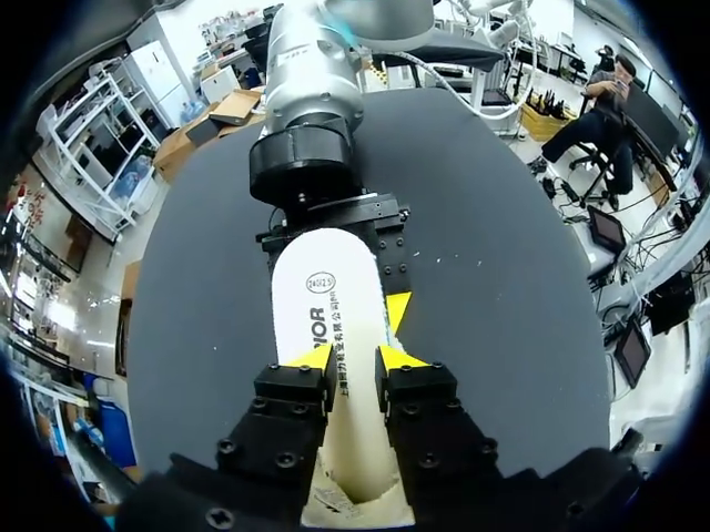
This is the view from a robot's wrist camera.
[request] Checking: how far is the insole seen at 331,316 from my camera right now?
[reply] about 11.8 cm
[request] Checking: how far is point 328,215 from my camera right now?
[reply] about 17.8 cm
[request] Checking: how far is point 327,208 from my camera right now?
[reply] about 17.8 cm
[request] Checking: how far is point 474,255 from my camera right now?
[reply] about 21.8 cm
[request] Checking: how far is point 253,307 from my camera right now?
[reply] about 23.1 cm
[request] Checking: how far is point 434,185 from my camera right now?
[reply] about 26.7 cm
